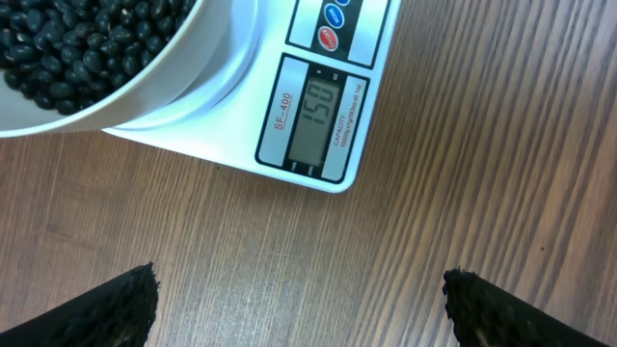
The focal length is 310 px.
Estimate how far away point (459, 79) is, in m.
0.204
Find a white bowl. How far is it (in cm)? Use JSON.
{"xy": [159, 83], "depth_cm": 11.4}
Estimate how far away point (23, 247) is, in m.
0.211
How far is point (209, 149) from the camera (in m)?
0.187
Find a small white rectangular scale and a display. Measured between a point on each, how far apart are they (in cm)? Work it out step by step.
Small white rectangular scale: at (283, 130), depth ≈ 18.7 cm
Display: at (315, 117), depth ≈ 18.8 cm
Offset across the image ≈ 2.1 cm
Depth offset = 18.8 − 18.7 = 0.1 cm
Total distance = √(offset across the image² + depth offset²) = √(2.1² + 0.1²) = 2.1 cm
